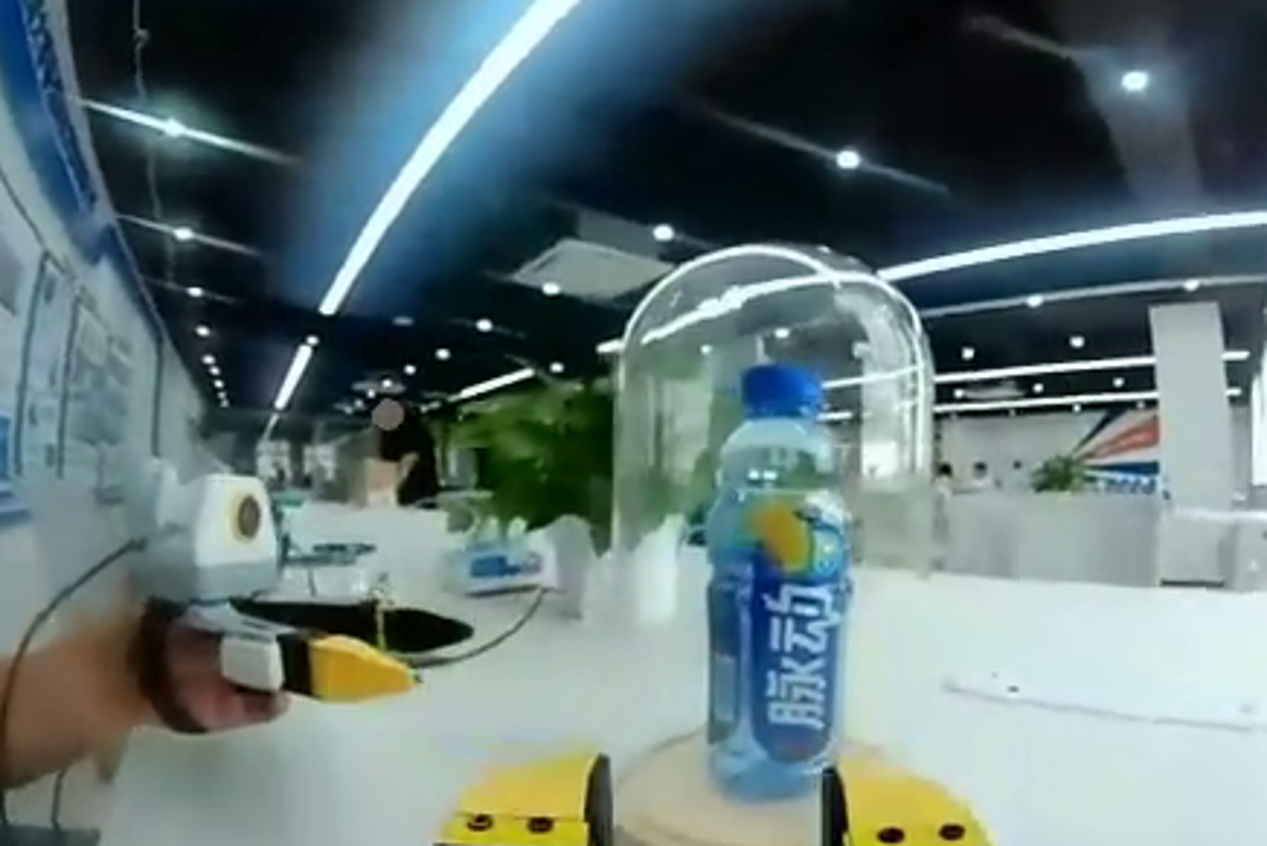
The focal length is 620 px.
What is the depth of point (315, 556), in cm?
108.6
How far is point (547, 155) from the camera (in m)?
3.090
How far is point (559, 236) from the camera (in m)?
3.918
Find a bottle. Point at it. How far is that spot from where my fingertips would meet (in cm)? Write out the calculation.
Where the fingertips would meet: pixel (769, 718), depth ≈ 12.8 cm
Bottle: pixel (774, 518), depth ≈ 26.8 cm
Ahead = object depth - fingertip depth = 26.8 - 12.8 = 14.0 cm
Right of the fingertips ≈ 1.3 cm
Down from the fingertips ≈ -3.3 cm
Straight-line distance = √(ahead² + right² + down²) = √(14.0² + 1.3² + (-3.3)²) = 14.4 cm
